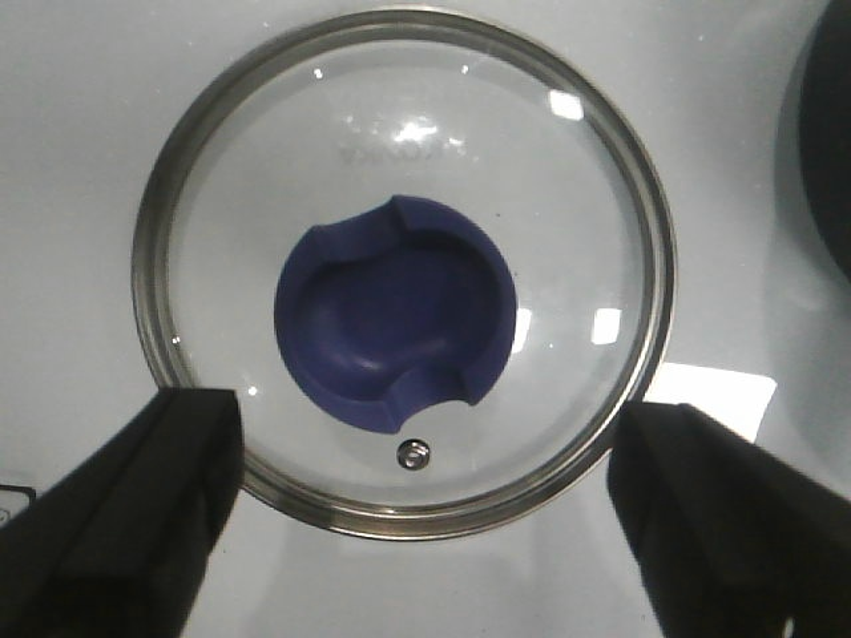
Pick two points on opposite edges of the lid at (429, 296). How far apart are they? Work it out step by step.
Physical span ≈ 17.9 cm
Edges: (234, 64), (580, 476)
Apparent span = √((580 − 234)² + (476 − 64)²) = 538 px
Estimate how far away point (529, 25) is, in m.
0.214
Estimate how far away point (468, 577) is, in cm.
23.4
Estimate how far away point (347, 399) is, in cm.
16.9
